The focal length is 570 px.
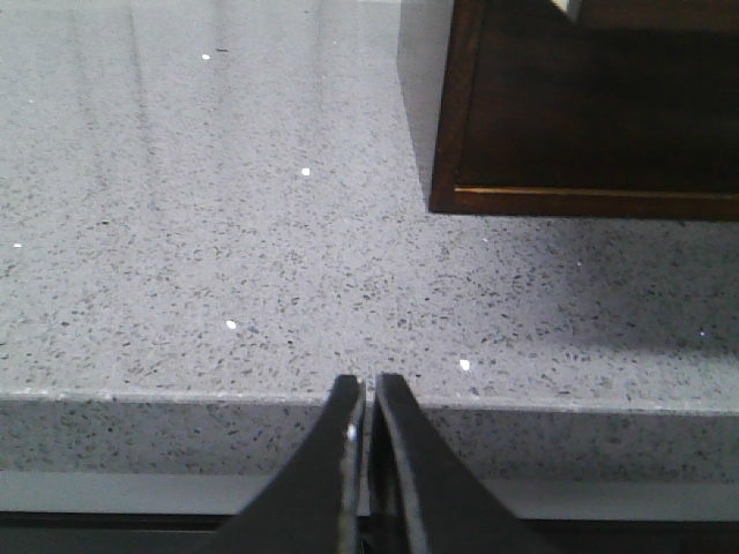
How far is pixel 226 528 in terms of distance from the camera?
0.07 meters

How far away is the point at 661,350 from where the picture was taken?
21.2cm

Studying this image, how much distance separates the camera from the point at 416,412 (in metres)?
0.10

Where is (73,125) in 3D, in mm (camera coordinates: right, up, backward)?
(-187, 81, -362)

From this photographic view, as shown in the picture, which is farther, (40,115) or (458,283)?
(40,115)

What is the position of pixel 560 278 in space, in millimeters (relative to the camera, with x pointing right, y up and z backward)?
(82, -11, -247)

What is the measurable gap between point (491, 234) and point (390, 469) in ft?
0.66

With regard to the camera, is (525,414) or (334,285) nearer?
(525,414)

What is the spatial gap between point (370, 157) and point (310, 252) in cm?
10.4

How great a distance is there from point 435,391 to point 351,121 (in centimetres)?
24.1

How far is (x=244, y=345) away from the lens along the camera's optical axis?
0.21 m

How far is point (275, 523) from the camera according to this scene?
0.07 m

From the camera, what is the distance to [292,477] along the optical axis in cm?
7.6

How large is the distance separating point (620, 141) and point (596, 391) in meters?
0.13

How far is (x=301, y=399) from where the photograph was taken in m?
0.19

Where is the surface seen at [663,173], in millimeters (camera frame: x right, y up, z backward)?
(140, 38, -275)

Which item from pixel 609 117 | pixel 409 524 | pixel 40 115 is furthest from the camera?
pixel 40 115

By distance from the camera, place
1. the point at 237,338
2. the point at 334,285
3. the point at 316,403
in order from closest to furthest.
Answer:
the point at 316,403 → the point at 237,338 → the point at 334,285

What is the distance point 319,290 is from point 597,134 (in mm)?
147

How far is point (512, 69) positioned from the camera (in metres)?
0.25

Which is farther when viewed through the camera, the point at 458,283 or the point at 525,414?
the point at 458,283

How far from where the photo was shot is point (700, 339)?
0.22 metres

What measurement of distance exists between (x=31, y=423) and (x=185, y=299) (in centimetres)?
6.5
